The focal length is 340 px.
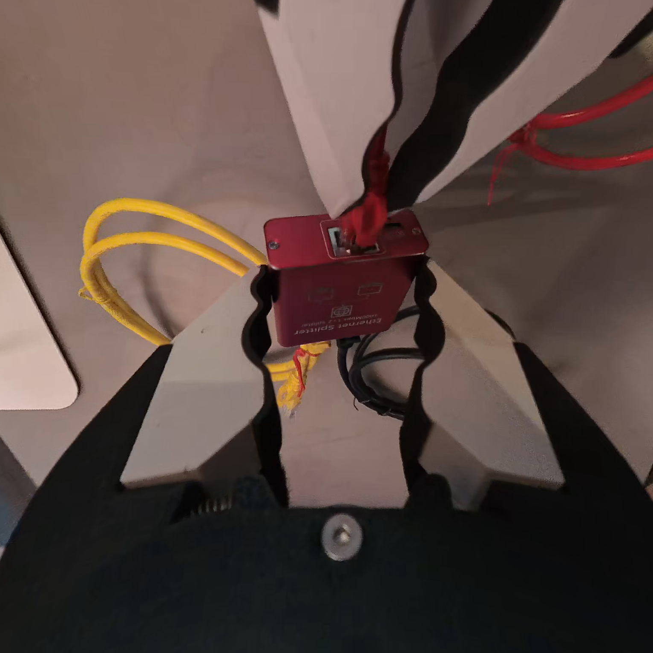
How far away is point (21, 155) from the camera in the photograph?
0.21 metres

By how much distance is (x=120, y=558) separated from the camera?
0.180 feet

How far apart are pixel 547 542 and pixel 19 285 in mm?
322

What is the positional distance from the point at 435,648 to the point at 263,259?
15.4cm

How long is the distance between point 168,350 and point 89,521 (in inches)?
1.59

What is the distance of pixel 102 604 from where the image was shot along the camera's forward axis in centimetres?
4.8

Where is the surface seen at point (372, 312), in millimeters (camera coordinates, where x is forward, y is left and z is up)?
(149, -21, 7)

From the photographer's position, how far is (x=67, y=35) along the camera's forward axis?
17.2cm

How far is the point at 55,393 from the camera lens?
30.2 centimetres

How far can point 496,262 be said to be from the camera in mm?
210

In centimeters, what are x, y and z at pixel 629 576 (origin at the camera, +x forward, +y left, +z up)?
(4.9, -4.3, -3.5)

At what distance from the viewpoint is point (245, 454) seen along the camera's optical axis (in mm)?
72

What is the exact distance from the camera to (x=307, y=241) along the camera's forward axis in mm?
121

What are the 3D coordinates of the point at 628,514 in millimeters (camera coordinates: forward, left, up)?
(55, -49, -30)

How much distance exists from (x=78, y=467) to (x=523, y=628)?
7.3 centimetres

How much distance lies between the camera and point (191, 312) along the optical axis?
25.2cm

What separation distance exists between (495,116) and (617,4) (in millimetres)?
23
